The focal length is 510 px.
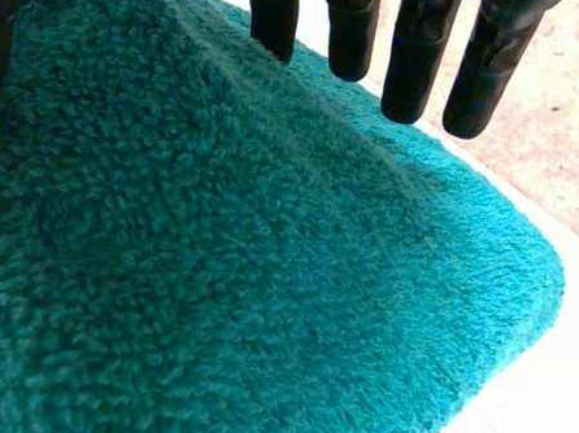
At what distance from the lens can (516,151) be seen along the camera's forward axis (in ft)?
2.178

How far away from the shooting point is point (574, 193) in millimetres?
613

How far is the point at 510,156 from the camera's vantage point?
66.8cm

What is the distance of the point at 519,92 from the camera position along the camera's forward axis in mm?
668

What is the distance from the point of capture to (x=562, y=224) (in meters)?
0.608

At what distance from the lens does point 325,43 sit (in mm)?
840

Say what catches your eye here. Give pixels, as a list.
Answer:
- teal-green terry towel (231, 331)

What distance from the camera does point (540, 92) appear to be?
0.651 meters

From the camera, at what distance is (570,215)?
613mm
